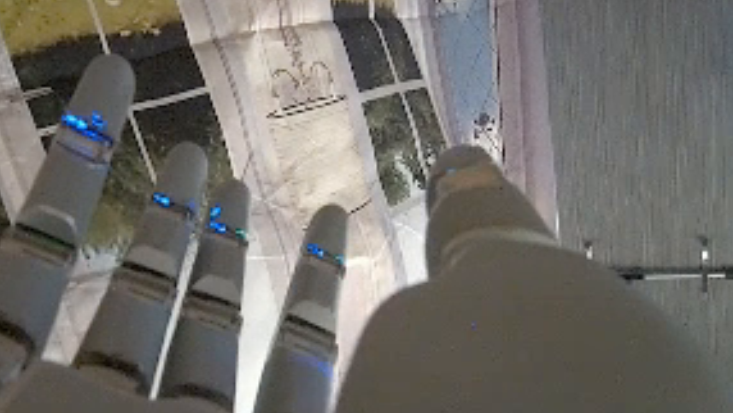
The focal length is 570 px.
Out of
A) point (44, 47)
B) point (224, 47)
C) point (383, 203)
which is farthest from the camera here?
point (383, 203)

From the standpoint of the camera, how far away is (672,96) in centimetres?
178.5

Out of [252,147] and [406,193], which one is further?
[406,193]

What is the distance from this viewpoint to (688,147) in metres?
1.791

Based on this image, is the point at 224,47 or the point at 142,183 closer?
the point at 142,183

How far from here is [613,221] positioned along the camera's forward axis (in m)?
1.910

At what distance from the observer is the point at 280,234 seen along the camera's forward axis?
52.9cm

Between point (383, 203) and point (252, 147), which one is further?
point (383, 203)

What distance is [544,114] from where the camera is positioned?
1015mm

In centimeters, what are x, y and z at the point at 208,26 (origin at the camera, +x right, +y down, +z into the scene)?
(-14.6, -14.8, 51.4)

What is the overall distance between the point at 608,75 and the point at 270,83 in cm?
152.5

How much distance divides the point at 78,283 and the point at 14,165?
9.4 cm

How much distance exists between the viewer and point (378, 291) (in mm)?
623

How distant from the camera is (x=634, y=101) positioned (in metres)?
1.829

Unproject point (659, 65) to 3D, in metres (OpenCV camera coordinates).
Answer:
(0.779, -0.344, 1.783)

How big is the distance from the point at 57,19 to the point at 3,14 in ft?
0.127

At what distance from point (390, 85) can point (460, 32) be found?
0.829 feet

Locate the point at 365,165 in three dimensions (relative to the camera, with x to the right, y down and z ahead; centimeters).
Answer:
(-0.7, -3.9, 63.6)

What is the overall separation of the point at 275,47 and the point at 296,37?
0.032m

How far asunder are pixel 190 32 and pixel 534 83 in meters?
0.642

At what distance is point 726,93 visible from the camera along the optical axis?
5.685ft

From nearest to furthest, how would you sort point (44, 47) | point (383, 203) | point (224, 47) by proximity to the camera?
1. point (44, 47)
2. point (224, 47)
3. point (383, 203)

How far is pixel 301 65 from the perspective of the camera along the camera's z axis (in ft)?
1.913
